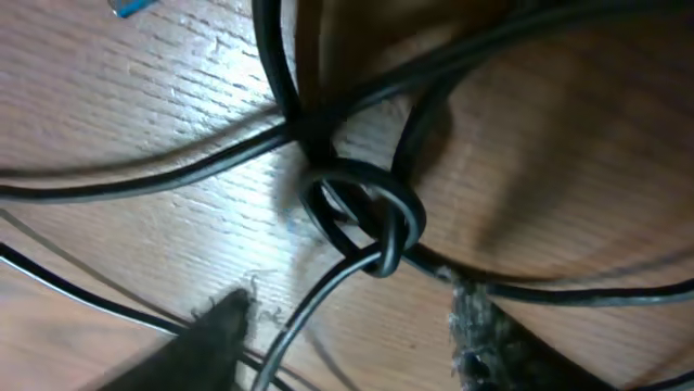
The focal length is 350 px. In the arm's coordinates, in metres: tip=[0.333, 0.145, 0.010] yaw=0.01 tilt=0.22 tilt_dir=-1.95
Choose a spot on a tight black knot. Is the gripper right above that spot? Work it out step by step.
Tight black knot: pixel (363, 222)
Going straight down, the gripper lands at: (345, 292)
Offset right in the image ≈ 0.004 m
Offset up in the image ≈ 0.020 m
Image right, in the arm's axes = (cos(yaw), sin(yaw)) = (cos(0.01), sin(0.01)) = (1.000, 0.010)
Image up, in the arm's axes = (-sin(yaw), cos(yaw)) = (-0.010, 1.000)
Move = offset right × image right + offset up × image up = 0.004 × (1.000, 0.010) + 0.020 × (-0.010, 1.000) = (0.004, 0.020) m
Goal = tip + move = (0.333, 0.145) + (0.004, 0.020) = (0.337, 0.165) m
Length of the move = √(0.004² + 0.020²) = 0.02040 m
Lined up (within 0.02 m)? 0.02040 ≥ 0.02, so no
